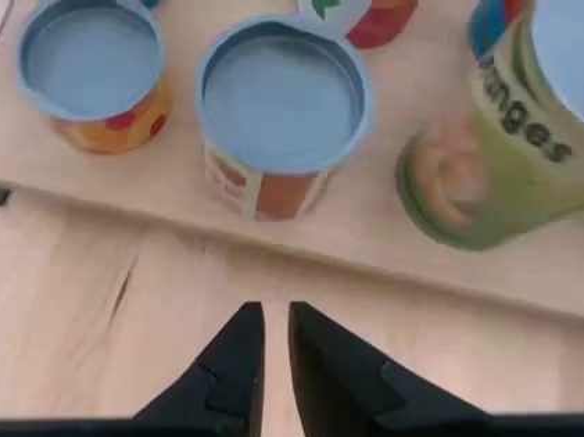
In gripper coordinates, how is the taller green-labelled can at (554,138) offset from the fingertips? I need it in cm.
Answer: 7.7 to the right, 4.1 up, 3.1 forward
What forward distance along the approach axis separates the fingertips from the green can at (511,164)? I need it in cm. Just the number.
Answer: 4.7
To line the hand up with the green can at (511,164), how far left or right, and how far up or down? I need it in cm.
Answer: 7.6 to the right, 3.1 up
